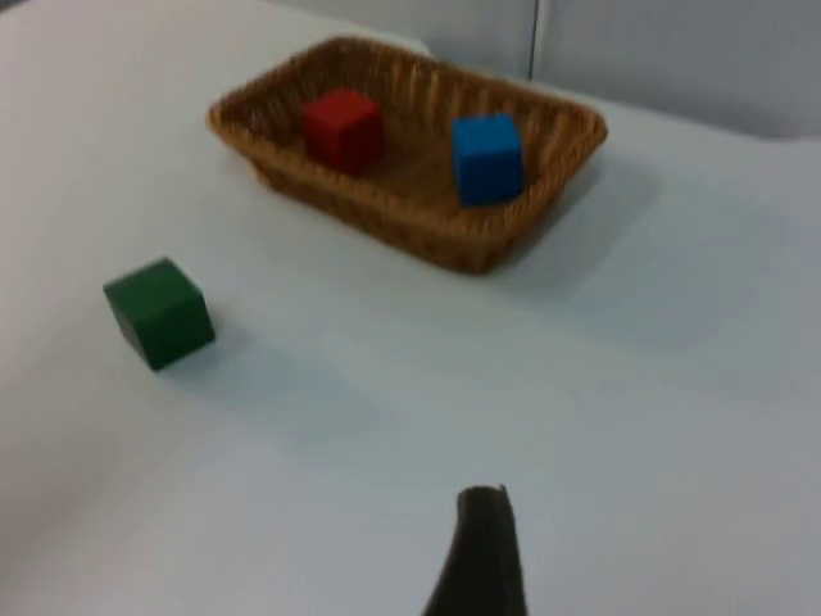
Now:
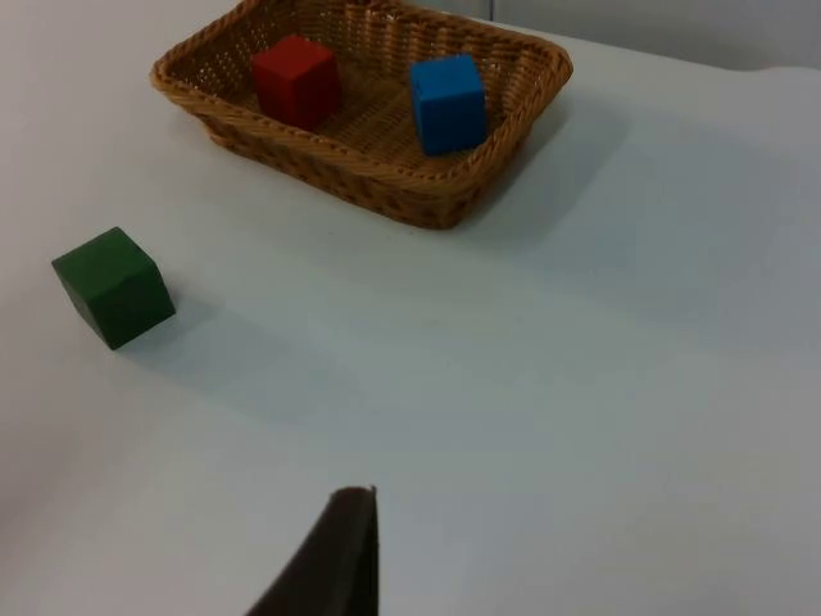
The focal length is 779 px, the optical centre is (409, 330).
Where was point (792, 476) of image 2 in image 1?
[808, 534]
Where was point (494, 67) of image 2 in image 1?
[532, 127]
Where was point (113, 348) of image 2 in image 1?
[155, 369]
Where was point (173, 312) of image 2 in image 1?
[213, 337]
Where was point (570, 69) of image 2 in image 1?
[604, 133]
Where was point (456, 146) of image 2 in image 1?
[491, 199]
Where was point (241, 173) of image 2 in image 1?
[285, 213]
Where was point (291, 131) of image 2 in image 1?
[336, 176]
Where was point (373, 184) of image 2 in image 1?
[412, 229]
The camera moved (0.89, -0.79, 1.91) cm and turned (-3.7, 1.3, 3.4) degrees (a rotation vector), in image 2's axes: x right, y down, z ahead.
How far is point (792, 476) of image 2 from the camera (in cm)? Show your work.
In image 1: (808, 534)
Lens distortion: small
Corrected for the turn = (808, 534) rotated by (3.7, -1.3, -3.4) degrees = (790, 456)
Parallax in y = 456 - 476 = -20 px
Pixels from centre = 456 - 330 = 126 px
Depth = (focal length * move down - pixels from centre * move ahead) / parallax = (779 * (-0.79) - 126 * 1.91) / (-20) = (-615.41 - 240.66) / (-20) = -856.07 / (-20) = 42.8 cm
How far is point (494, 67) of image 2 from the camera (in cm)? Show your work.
In image 1: (532, 127)
Lens distortion: small
Corrected for the turn = (532, 127) rotated by (3.7, -1.3, -3.4) degrees = (502, 66)
Parallax in x = 502 - 494 = 8 px, too small to triangulate
Estimated depth: about 63.4 cm
